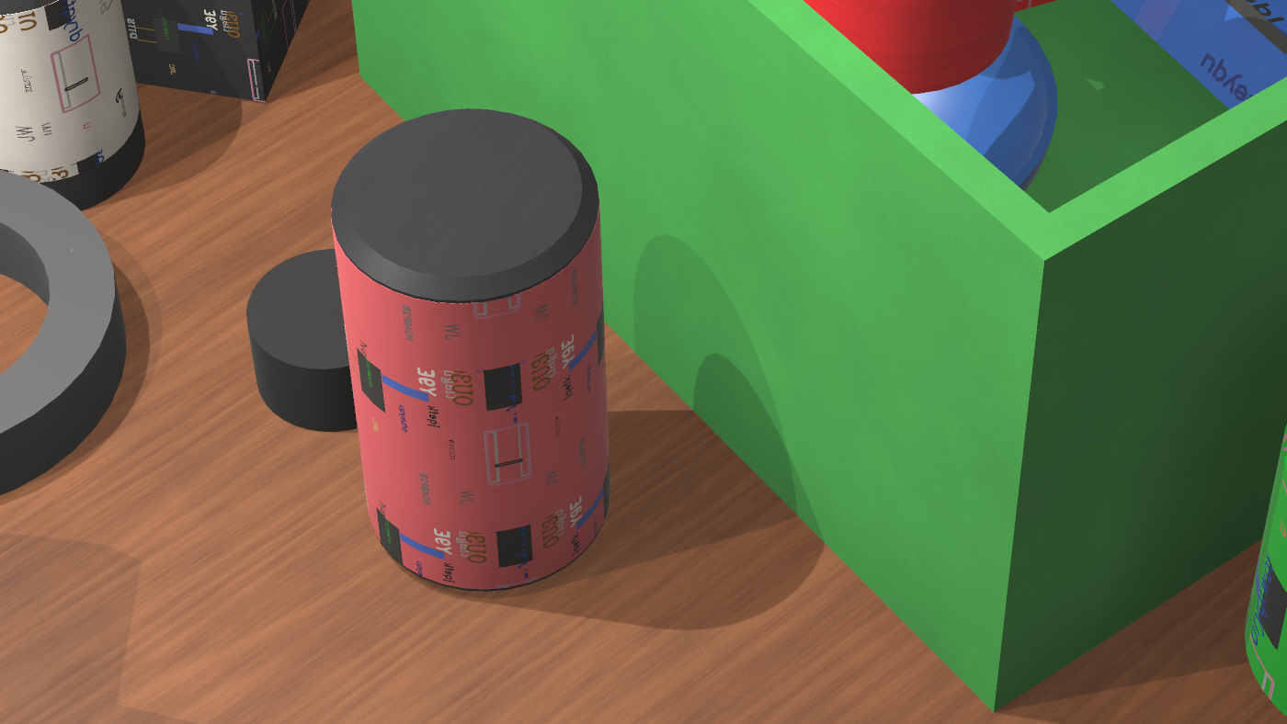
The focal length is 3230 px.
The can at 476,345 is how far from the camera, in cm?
78.6 cm

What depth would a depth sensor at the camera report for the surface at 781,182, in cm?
79.5 cm

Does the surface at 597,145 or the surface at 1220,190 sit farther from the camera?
the surface at 597,145

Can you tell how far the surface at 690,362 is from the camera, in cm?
89.1 cm

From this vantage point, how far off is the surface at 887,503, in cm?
83.0 cm

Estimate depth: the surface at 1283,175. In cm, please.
75.1 cm

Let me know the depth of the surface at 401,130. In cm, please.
80.7 cm

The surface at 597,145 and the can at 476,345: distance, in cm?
10.8 cm

